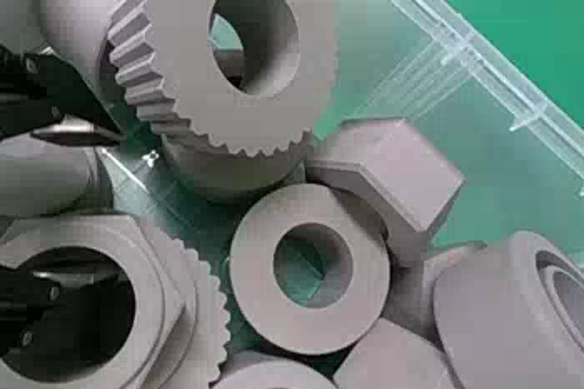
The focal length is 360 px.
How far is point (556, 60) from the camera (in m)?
0.384
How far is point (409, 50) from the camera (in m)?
0.185
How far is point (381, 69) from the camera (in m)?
0.204
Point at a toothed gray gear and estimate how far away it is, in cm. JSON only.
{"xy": [252, 119], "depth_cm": 16.7}
